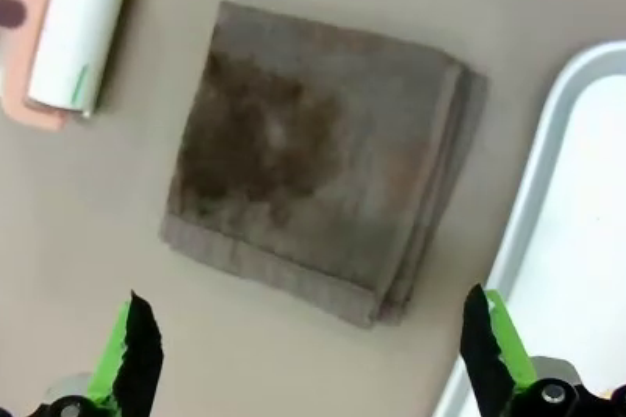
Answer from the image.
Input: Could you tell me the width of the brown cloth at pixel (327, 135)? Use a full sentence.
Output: In reality, the brown cloth at pixel (327, 135) is 16.7 centimeters wide.
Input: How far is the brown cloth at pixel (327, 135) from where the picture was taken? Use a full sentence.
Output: The estimated depth of the brown cloth at pixel (327, 135) from the camera is 33.2 centimeters.
